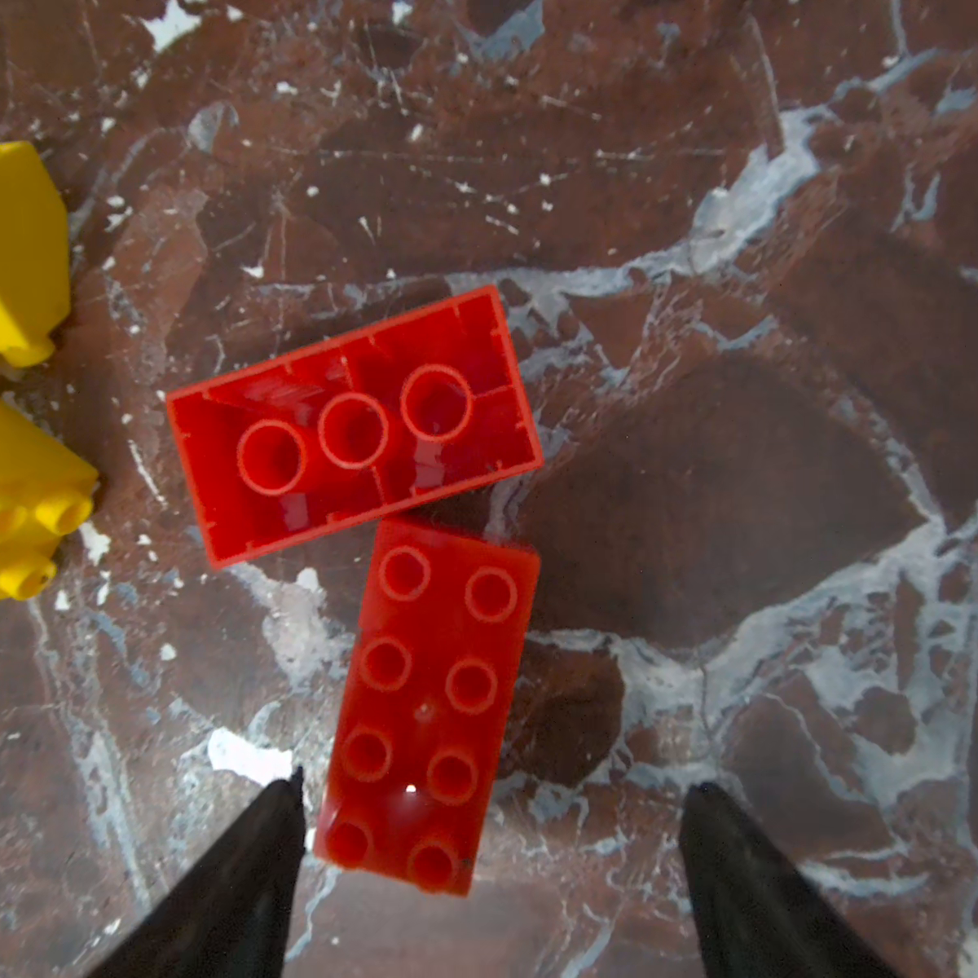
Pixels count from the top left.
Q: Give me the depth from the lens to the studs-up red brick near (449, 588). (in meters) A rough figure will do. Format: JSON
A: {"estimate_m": 0.10}
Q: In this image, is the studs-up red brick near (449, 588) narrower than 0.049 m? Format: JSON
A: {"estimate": true}
